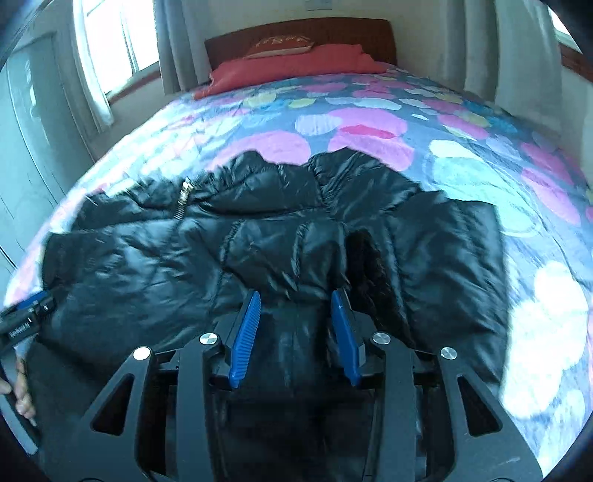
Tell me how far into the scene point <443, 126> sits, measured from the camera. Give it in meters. 0.315 meters.
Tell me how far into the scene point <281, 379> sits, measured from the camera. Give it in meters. 0.096 meters.
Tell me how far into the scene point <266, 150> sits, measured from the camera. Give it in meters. 0.305 meters.
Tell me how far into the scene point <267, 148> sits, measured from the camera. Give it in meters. 0.310 meters.
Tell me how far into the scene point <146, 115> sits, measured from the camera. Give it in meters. 1.357 meters.
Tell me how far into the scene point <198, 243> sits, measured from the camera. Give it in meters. 0.158 meters.
